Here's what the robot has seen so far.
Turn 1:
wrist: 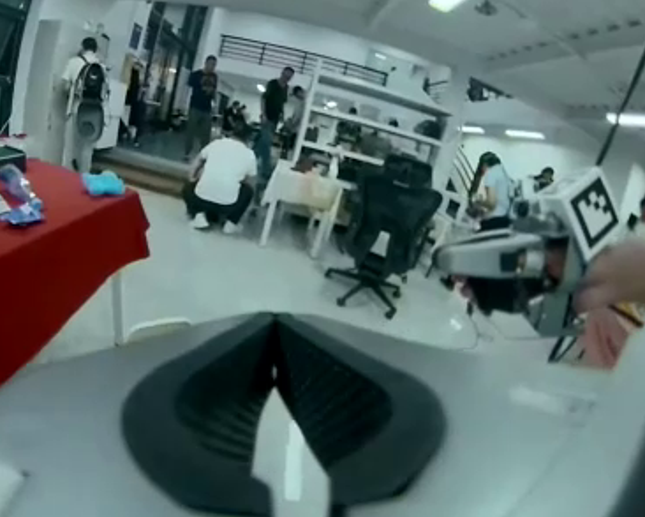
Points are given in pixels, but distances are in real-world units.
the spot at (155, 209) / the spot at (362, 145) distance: 2.64m
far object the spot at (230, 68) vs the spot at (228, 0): the spot at (230, 68)
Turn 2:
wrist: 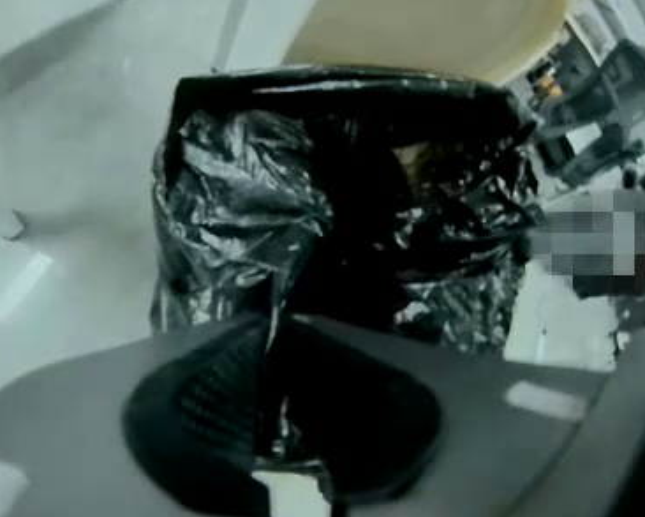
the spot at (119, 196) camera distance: 0.46m
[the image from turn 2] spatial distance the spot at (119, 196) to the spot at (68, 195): 0.12m
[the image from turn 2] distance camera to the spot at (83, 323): 0.40m
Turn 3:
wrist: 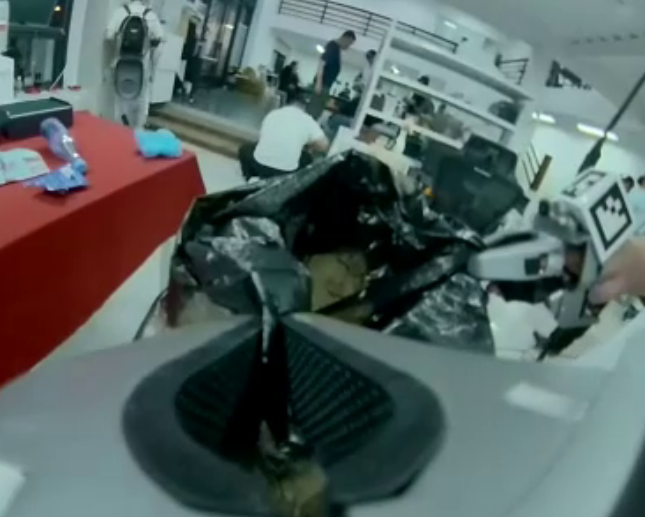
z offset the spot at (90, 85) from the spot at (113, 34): 0.28m
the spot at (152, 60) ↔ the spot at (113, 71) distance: 0.44m
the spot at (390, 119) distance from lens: 2.55m
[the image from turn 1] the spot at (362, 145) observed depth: 3.26m
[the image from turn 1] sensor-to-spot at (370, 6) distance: 2.45m
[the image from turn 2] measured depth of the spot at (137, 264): 0.47m
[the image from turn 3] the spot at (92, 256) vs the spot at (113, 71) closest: the spot at (92, 256)
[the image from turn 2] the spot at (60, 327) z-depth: 0.38m
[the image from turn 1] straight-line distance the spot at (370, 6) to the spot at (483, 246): 3.84m
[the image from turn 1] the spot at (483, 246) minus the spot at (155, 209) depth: -2.18m
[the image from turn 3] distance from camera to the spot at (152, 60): 1.88m
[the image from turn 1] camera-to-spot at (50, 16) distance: 1.17m
